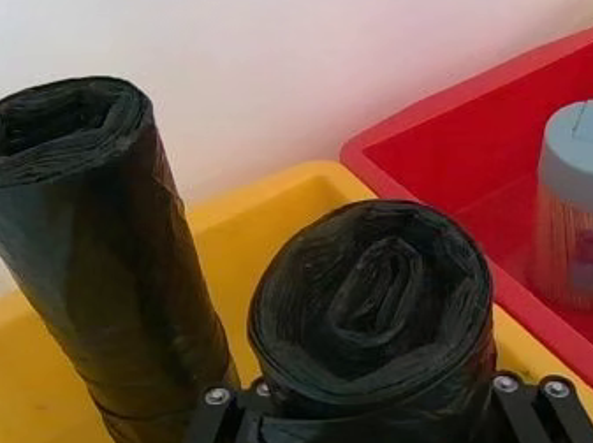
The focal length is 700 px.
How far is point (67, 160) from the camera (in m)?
0.152
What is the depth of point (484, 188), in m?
0.361
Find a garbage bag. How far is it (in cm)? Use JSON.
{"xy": [58, 169], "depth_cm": 15.0}
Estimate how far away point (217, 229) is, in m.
0.269
